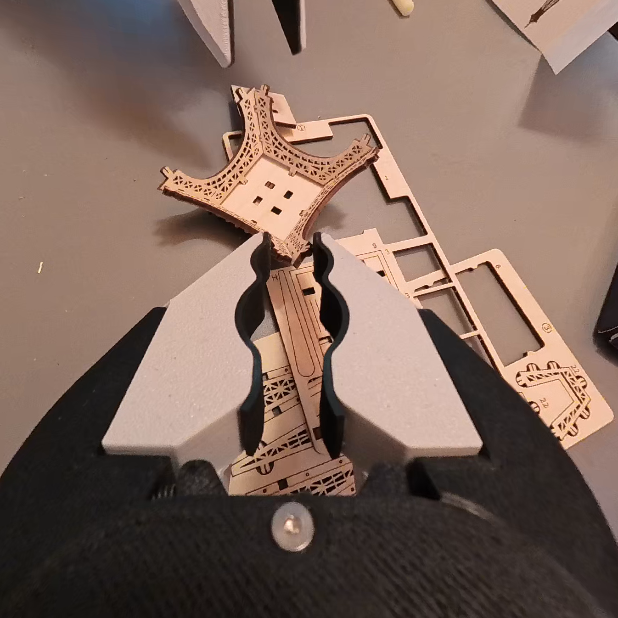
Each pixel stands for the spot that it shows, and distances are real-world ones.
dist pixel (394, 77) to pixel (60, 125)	20.1 cm
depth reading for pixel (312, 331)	16.4 cm
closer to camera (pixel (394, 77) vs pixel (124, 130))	pixel (124, 130)
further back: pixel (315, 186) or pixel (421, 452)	pixel (315, 186)
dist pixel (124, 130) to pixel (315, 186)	10.8 cm
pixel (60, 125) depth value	17.8 cm
